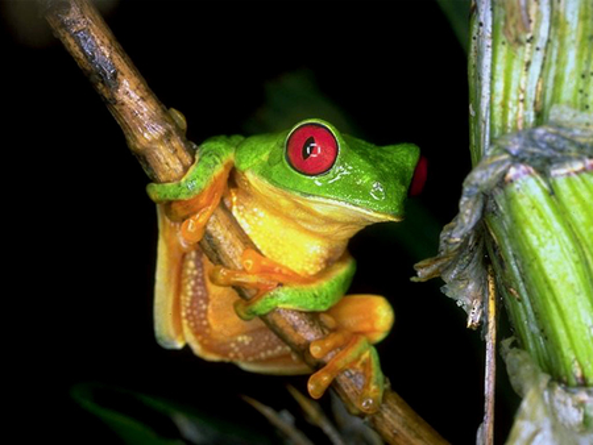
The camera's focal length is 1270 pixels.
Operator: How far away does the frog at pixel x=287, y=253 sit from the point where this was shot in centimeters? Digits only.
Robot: 23.1
